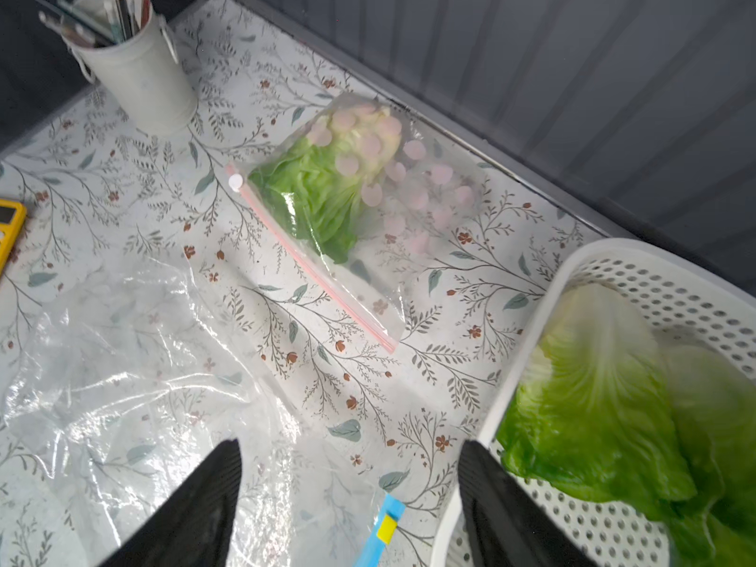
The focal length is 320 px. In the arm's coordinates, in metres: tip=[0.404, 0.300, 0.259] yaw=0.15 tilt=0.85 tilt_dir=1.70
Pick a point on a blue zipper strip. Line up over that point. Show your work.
Blue zipper strip: at (384, 530)
Going straight down, the gripper lands at: (348, 430)
Gap right in the picture ≈ 0.024 m
Gap up in the picture ≈ -0.055 m
Picture right, in the arm's axes = (cos(yaw), sin(yaw)) = (cos(0.15), sin(0.15)) = (0.989, 0.149)
Picture up, in the arm's axes = (-sin(yaw), cos(yaw)) = (-0.149, 0.989)
Move = gap right × picture right + gap up × picture up = 0.024 × (0.989, 0.149) + (-0.055) × (-0.149, 0.989) = (0.032, -0.051) m
New position = tip + move = (0.404, 0.300) + (0.032, -0.051) = (0.436, 0.249) m
Length of the move = √(0.032² + (-0.051)²) = 0.060 m
Lined up before moving (within 0.02 m)? 0.060 ≥ 0.02, so no
